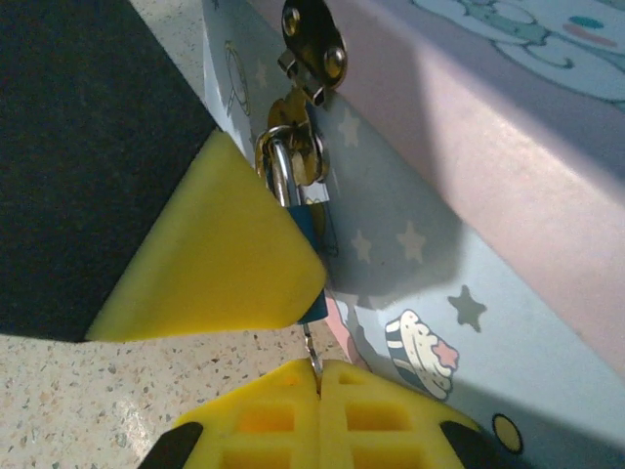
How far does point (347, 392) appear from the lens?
74 mm

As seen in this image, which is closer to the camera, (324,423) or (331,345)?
(324,423)

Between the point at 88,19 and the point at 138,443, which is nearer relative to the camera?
the point at 88,19

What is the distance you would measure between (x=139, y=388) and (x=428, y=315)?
0.469ft

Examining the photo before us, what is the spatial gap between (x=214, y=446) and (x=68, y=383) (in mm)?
149

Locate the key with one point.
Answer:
[312,348]

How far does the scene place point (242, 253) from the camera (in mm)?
61

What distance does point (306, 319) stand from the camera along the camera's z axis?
8.7cm

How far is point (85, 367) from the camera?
171mm

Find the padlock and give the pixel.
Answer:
[304, 220]

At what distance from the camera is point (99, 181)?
46 mm

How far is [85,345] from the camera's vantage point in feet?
0.58

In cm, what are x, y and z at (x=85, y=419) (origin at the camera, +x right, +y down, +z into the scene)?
(-9.7, 7.7, 16.0)

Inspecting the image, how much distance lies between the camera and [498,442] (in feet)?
0.20

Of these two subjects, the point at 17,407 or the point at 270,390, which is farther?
the point at 17,407

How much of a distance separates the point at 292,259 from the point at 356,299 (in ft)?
0.09

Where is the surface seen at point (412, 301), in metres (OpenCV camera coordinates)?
(0.018, 0.012, 0.070)

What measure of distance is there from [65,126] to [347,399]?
2.44 inches

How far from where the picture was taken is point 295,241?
0.225 ft
